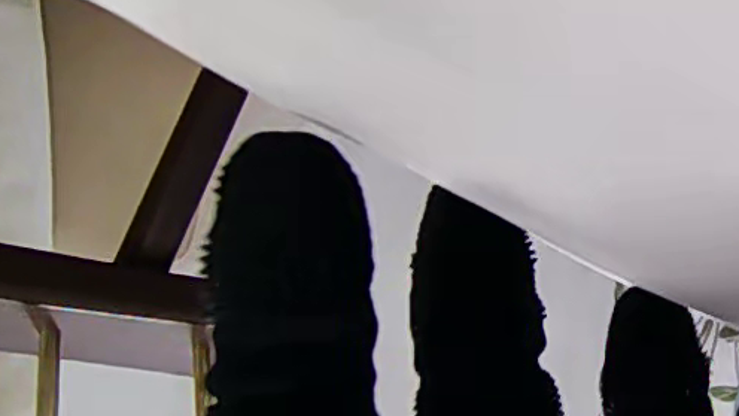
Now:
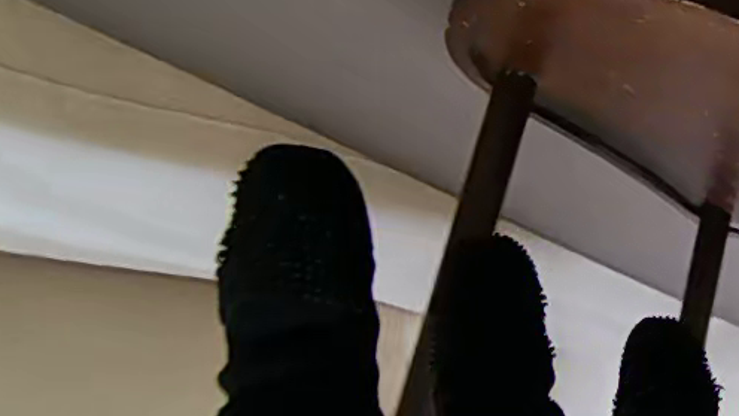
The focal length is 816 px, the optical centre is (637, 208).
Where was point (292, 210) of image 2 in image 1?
on the gripper
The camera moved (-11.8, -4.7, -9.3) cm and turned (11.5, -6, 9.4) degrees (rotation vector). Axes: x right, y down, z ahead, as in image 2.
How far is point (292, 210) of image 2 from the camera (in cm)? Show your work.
In image 1: it moves with the camera, so can't triangulate
Estimated depth ≈ 8.6 cm
